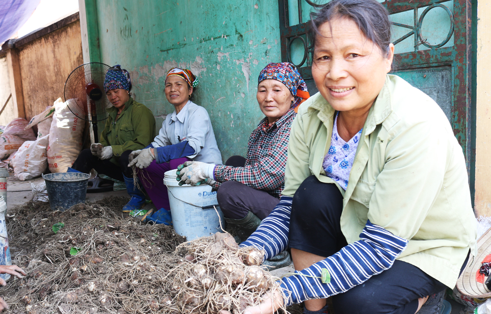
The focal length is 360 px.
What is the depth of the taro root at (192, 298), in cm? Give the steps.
Edges: (182, 298), (202, 297)
Real size ≈ 6.5 cm
Apparent size = sqrt((202 - 182)^2 + (298 - 297)^2) = 20 px
Depth = focal length * real size / apparent size = 360 * 6.5 / 20 = 117.0 cm
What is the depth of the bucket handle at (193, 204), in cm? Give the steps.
Edges: (167, 190), (219, 205)
Real size ≈ 40.0 cm
Apparent size = sqrt((219 - 167)^2 + (205 - 190)^2) = 54 px
Depth = focal length * real size / apparent size = 360 * 40.0 / 54 = 266.7 cm
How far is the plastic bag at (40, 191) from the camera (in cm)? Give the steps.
Edges: (42, 180), (46, 201)
Real size ≈ 24.3 cm
Apparent size = sqrt((46 - 42)^2 + (201 - 180)^2) = 21 px
Depth = focal length * real size / apparent size = 360 * 24.3 / 21 = 416.6 cm
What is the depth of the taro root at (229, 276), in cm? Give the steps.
Edges: (214, 275), (244, 275)
Real size ≈ 9.8 cm
Apparent size = 244 - 214 = 30 px
Depth = focal length * real size / apparent size = 360 * 9.8 / 30 = 117.6 cm
